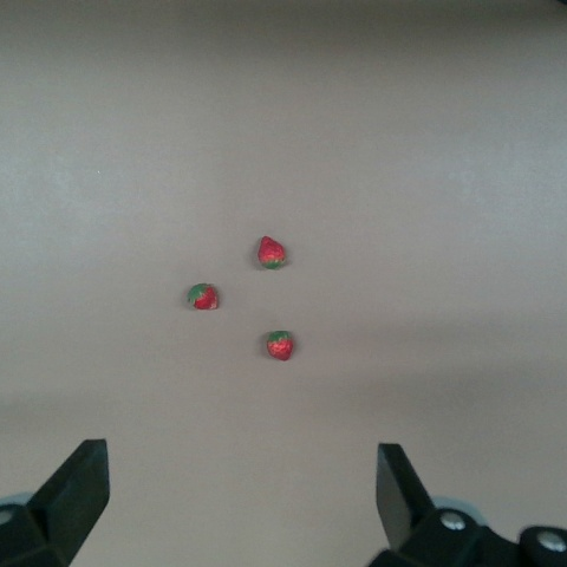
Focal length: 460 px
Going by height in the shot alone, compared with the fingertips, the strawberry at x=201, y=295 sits higher.
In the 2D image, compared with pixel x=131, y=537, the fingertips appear higher.
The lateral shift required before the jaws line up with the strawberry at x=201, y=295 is 2.9 in to the left.
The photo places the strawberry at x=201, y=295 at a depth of 21.2 in.
